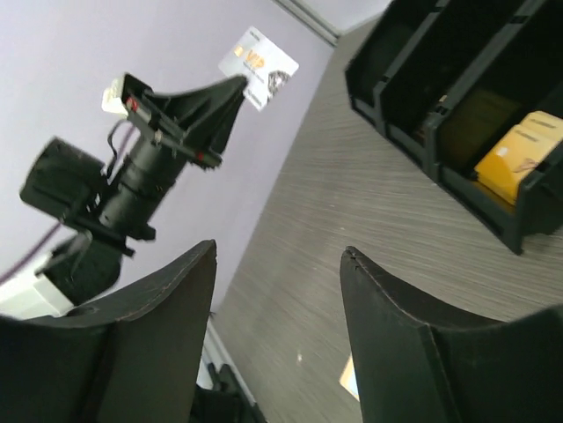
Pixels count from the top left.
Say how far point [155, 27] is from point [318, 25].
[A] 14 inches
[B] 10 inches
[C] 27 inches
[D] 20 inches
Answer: A
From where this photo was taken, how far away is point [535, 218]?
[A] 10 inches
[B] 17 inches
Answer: A
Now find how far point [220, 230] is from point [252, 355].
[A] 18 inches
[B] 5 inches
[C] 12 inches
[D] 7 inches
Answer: C
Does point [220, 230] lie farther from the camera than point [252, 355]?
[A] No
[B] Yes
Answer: B
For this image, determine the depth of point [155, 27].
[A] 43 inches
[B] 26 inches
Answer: B
